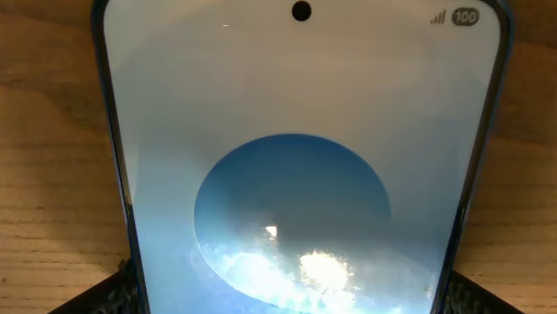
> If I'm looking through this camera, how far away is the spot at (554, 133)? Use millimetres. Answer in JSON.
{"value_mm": 78}
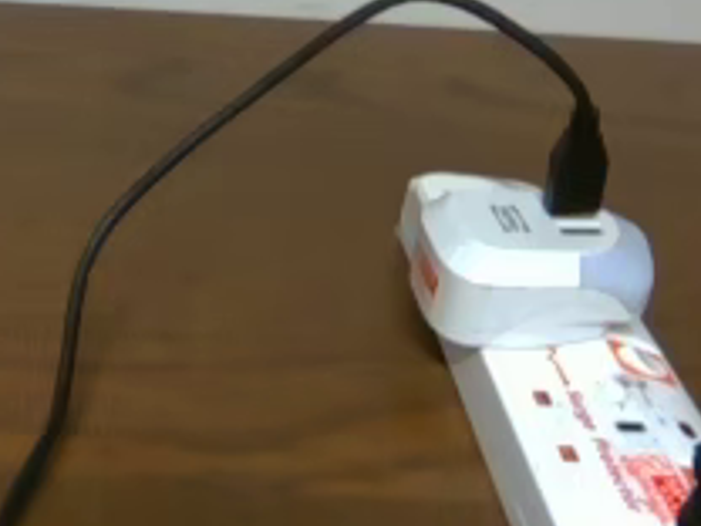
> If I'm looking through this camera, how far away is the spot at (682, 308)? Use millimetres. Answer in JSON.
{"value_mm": 435}
